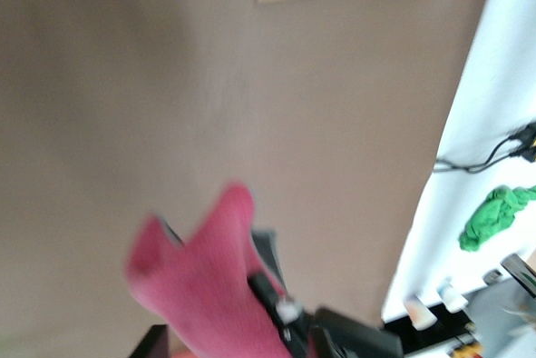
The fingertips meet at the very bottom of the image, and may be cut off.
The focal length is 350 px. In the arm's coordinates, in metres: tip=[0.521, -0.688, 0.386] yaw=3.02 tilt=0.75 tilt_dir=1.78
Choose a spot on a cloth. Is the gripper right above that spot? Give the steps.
Cloth: at (211, 296)
Where the gripper would land: (206, 241)
Offset right in the picture ≈ -0.004 m
Offset up in the picture ≈ -0.023 m
Picture right, in the arm's axes = (cos(yaw), sin(yaw)) = (cos(3.02), sin(3.02)) = (-0.993, 0.121)
Picture up, in the arm's axes = (-sin(yaw), cos(yaw)) = (-0.121, -0.993)
Move = offset right * picture right + offset up * picture up = -0.004 * (-0.993, 0.121) + (-0.023) * (-0.121, -0.993) = (0.007, 0.022) m
Target = tip + move = (0.521, -0.688) + (0.007, 0.022) = (0.528, -0.666) m
Distance to move = sqrt(0.007^2 + 0.022^2) = 0.023 m
Lined up (within 0.02 m)? 0.023 >= 0.02, so no
